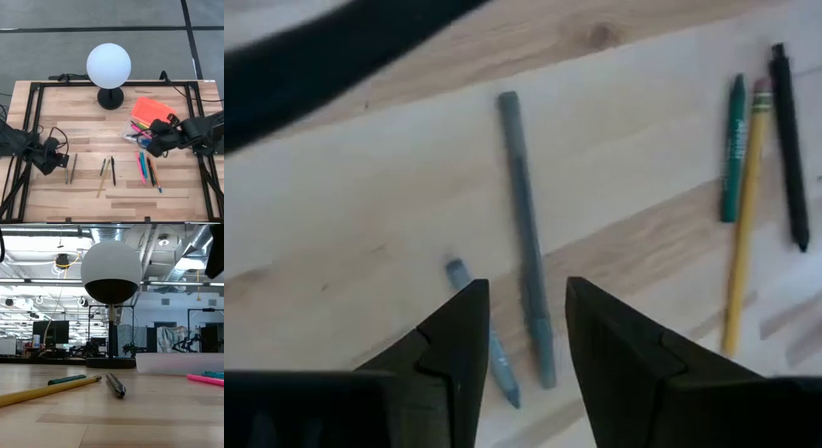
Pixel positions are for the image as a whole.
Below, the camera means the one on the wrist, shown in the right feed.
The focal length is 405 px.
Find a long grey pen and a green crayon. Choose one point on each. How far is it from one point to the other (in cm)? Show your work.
Long grey pen: pixel (523, 224), depth ≈ 19.6 cm
Green crayon: pixel (736, 142), depth ≈ 23.7 cm
Gap across the image ≈ 13.8 cm
Depth gap = 23.7 - 19.6 = 4.1 cm
Straight-line distance = √(gap across the image² + depth gap²) = √(13.8² + 4.1²) = 14.4 cm
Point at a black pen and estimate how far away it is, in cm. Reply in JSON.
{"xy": [789, 142], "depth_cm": 25.6}
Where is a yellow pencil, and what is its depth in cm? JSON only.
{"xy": [743, 224], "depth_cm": 25.8}
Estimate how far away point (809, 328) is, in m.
0.315
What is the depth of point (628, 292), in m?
0.232
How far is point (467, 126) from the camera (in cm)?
17.7
